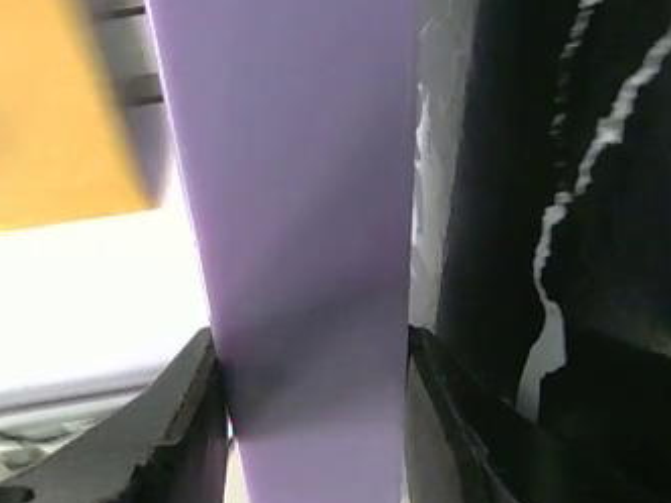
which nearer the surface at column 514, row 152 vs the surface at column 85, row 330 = surface at column 514, row 152
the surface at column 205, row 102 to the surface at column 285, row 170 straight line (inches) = 0.6
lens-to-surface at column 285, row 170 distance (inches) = 4.0
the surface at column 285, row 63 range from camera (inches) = 3.6
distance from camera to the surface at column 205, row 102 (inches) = 3.7
